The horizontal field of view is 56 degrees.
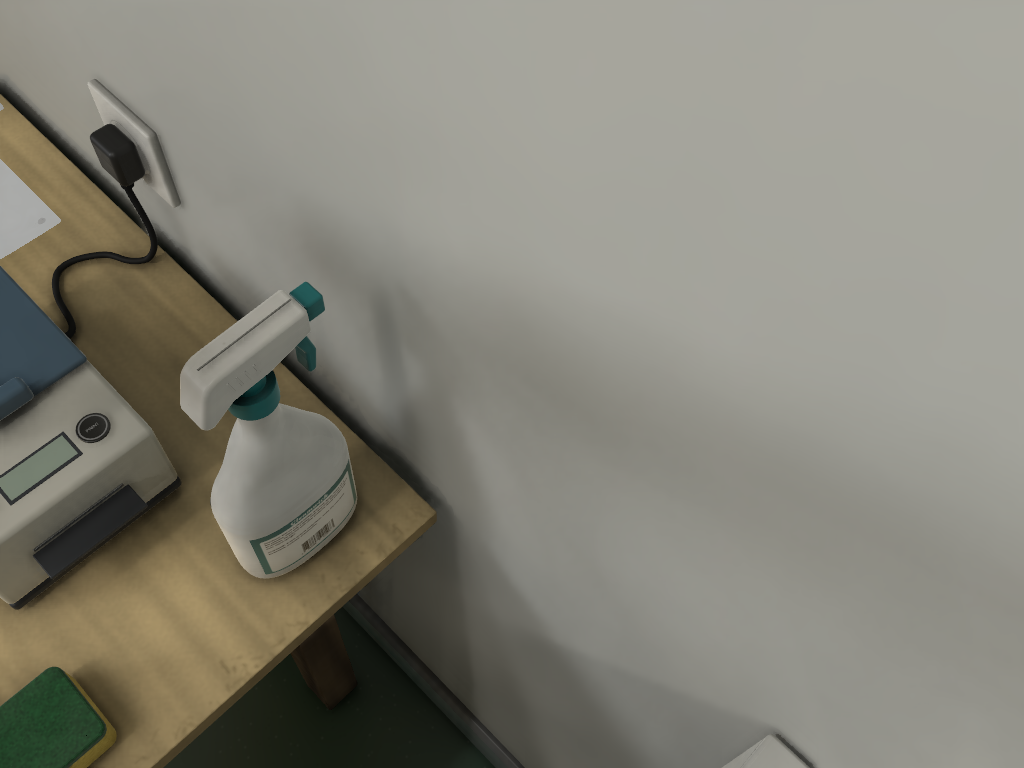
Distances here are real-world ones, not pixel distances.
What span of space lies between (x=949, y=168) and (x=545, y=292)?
22.8 centimetres

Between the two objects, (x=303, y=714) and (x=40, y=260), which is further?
(x=303, y=714)

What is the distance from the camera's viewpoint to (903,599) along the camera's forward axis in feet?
1.340

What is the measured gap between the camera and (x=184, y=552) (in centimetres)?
75.6

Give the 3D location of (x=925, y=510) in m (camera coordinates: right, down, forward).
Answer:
(0.155, 0.047, 0.362)

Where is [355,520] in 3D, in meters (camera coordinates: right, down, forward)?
(-0.126, 0.110, 0.777)

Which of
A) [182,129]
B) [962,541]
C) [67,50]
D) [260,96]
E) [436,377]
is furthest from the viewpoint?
[67,50]

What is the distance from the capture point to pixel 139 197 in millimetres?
910

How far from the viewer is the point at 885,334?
1.050 ft

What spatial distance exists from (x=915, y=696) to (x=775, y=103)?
300mm

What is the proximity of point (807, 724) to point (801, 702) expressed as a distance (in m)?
0.022

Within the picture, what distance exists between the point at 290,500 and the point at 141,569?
0.170m

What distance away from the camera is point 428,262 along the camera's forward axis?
0.541 meters

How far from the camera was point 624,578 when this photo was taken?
622mm

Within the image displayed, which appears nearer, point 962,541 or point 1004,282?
point 1004,282

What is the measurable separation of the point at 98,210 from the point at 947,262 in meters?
0.836

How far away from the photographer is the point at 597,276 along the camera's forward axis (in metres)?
0.424

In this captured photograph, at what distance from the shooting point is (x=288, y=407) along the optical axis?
641 mm

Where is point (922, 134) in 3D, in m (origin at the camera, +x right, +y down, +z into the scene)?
(0.112, -0.068, 0.263)

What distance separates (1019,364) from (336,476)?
498 mm

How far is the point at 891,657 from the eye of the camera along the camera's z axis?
44.5cm

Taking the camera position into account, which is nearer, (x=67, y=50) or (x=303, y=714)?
(x=67, y=50)

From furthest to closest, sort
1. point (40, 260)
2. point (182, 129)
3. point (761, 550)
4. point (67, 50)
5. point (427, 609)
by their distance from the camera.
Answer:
point (427, 609) > point (40, 260) > point (67, 50) > point (182, 129) > point (761, 550)
